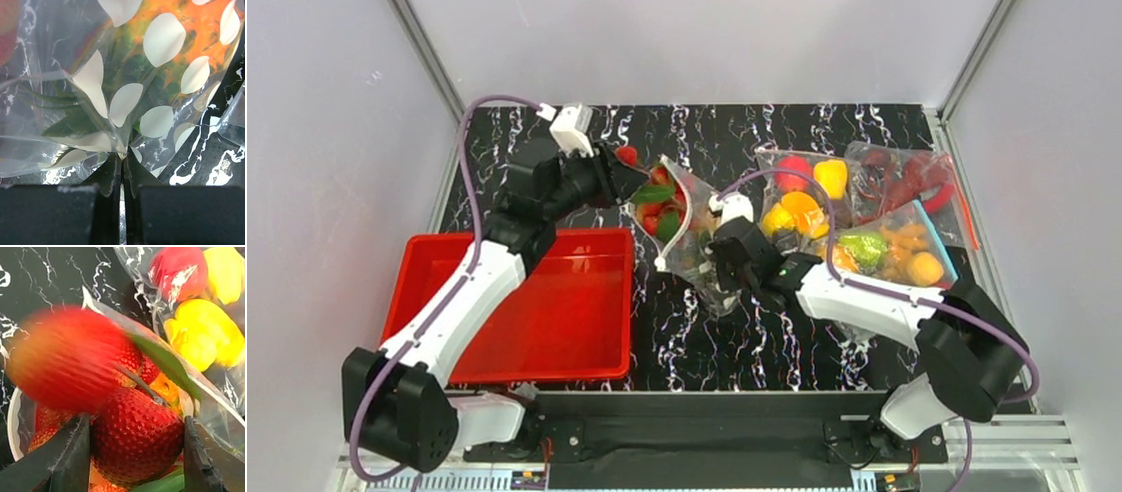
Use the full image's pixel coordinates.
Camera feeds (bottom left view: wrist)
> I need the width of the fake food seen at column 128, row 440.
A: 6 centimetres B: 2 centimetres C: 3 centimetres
C
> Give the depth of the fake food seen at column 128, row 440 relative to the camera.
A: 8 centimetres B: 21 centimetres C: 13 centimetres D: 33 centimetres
C
